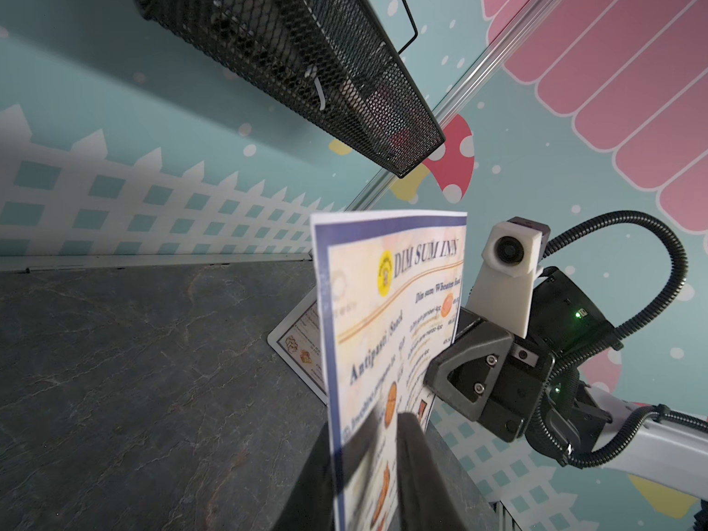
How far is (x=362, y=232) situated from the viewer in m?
0.072

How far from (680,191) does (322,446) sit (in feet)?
2.633

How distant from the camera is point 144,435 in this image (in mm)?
326

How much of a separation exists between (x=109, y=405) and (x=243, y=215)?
0.348 metres

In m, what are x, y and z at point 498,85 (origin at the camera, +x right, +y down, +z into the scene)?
(0.332, -0.388, 0.694)

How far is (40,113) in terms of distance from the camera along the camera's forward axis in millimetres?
288

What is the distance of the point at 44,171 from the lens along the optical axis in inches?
12.85

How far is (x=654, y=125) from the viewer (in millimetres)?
571

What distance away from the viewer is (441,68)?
0.633 metres

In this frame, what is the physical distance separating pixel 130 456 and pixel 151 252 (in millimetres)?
296

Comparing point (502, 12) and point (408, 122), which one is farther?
point (502, 12)

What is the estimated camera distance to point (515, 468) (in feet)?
2.298

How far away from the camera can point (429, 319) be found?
0.146 meters

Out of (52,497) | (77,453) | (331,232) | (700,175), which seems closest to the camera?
(331,232)

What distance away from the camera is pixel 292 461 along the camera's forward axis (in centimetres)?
42.1

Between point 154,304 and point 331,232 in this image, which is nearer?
point 331,232

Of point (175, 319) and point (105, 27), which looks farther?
point (175, 319)

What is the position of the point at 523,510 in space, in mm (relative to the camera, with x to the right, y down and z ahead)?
(386, 522, 697)

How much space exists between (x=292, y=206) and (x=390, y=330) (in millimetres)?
603

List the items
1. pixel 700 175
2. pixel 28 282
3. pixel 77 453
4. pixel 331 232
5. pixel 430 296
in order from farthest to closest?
1. pixel 700 175
2. pixel 28 282
3. pixel 77 453
4. pixel 430 296
5. pixel 331 232

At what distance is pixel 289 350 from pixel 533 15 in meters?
0.815

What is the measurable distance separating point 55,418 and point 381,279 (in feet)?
1.186

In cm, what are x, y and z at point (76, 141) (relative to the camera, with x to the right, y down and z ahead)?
(-28.0, -11.8, 32.4)
